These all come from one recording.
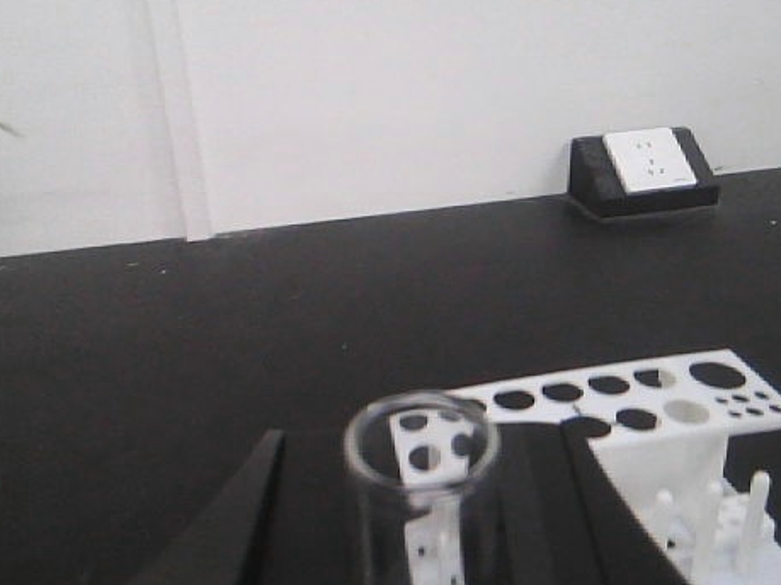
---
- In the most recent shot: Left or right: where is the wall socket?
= right
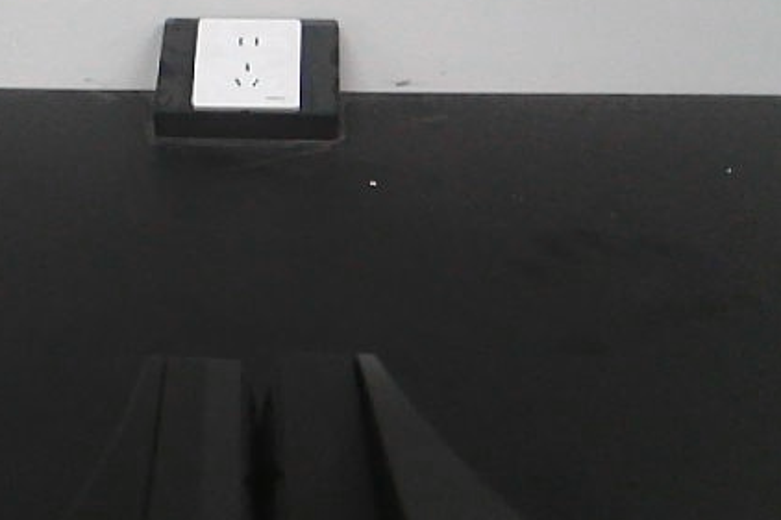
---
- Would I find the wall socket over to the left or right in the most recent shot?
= left
